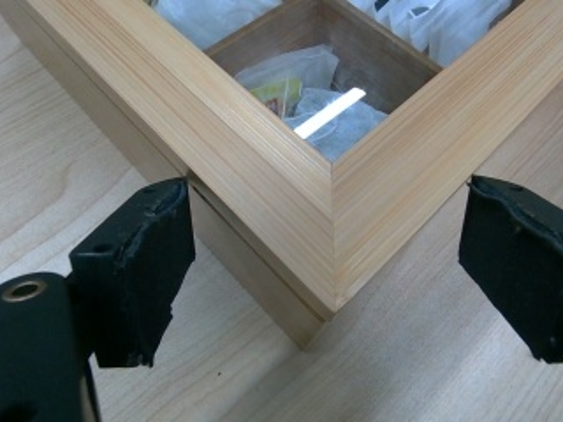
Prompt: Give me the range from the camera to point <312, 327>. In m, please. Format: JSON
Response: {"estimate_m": 0.111}

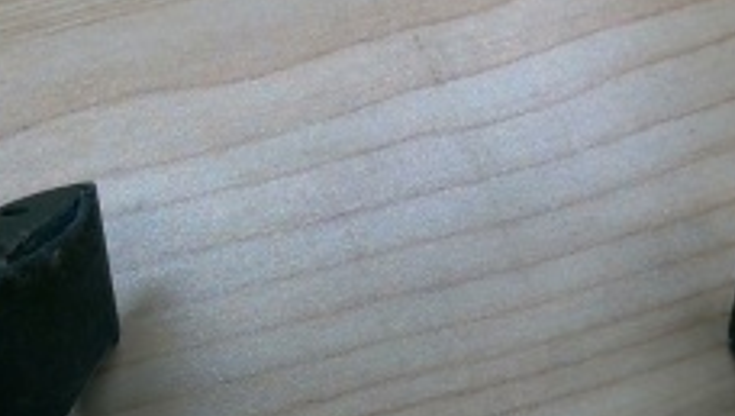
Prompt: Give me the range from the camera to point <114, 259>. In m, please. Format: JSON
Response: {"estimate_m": 0.099}

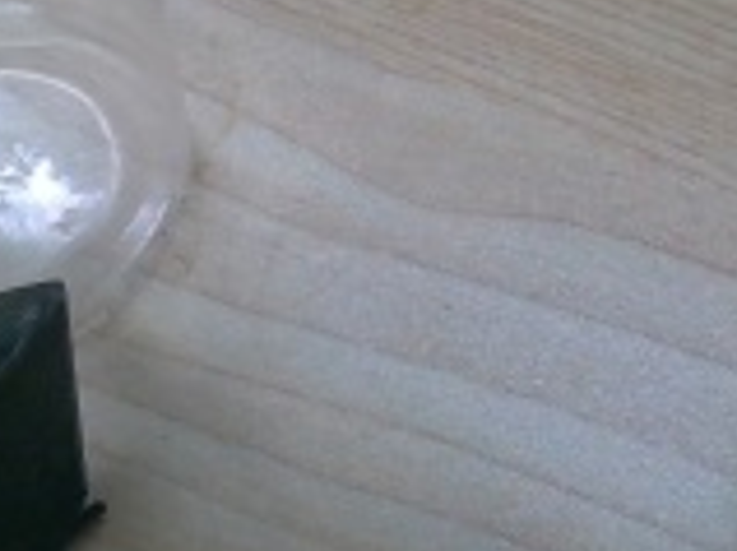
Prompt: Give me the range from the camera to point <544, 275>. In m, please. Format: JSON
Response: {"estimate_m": 0.117}

